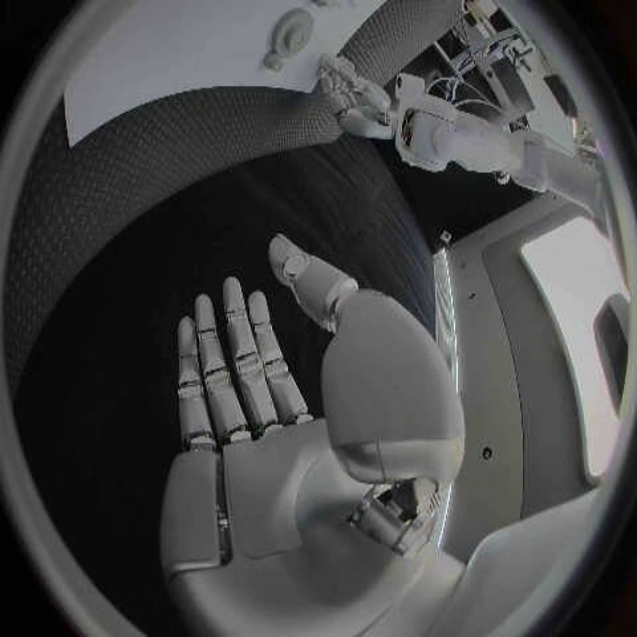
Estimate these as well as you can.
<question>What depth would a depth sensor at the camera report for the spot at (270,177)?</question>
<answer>Around 0.690 m</answer>
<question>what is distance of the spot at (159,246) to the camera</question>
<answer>Around 0.402 m</answer>
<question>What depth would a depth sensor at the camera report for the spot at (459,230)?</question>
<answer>Around 2.042 m</answer>
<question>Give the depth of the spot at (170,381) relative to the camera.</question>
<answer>Around 0.387 m</answer>
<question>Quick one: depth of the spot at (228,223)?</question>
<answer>Around 0.552 m</answer>
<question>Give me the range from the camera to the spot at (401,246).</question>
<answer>Around 1.448 m</answer>
